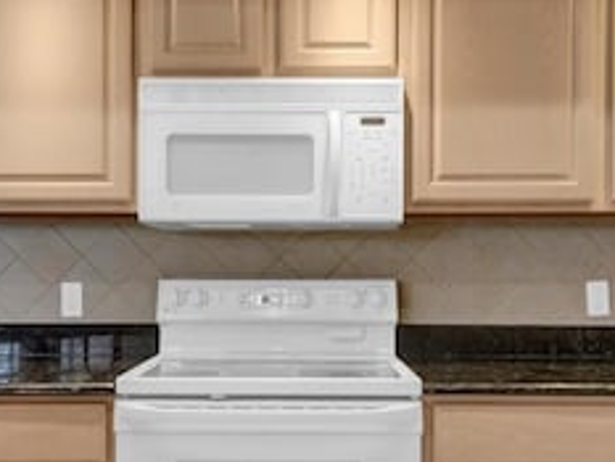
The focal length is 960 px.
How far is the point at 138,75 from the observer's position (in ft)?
8.67

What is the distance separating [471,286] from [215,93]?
3.29 ft

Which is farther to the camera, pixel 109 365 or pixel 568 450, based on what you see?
pixel 109 365

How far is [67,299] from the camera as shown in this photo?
2947 mm

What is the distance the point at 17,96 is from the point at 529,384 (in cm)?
156

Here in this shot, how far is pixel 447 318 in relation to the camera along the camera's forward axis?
296 centimetres

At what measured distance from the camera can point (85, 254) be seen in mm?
2972

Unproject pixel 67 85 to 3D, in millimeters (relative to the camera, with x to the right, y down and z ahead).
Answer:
(-665, -400, 2637)

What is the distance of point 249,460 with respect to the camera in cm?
227

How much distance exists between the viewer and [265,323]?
2848mm

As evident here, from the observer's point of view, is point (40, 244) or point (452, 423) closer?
point (452, 423)

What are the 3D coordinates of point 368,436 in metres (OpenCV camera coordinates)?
(0.14, 0.49, 2.27)

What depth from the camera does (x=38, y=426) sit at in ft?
7.52

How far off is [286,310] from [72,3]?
3.49 feet

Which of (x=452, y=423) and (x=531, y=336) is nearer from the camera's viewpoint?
(x=452, y=423)

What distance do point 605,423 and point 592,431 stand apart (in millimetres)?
37

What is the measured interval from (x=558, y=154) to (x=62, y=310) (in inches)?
61.1

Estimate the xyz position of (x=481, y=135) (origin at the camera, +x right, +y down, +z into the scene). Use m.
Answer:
(0.47, -0.26, 2.63)

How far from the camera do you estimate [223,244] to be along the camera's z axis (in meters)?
2.96

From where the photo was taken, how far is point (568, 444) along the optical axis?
2308 mm

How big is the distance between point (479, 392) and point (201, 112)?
103cm
